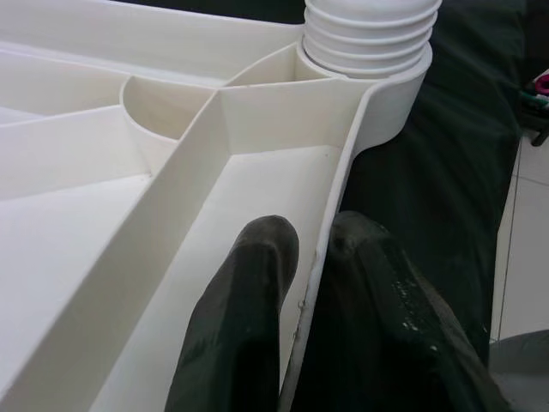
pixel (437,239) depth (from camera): 14.7 cm
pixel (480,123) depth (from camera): 19.3 cm
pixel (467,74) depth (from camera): 22.7 cm
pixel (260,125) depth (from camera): 17.2 cm
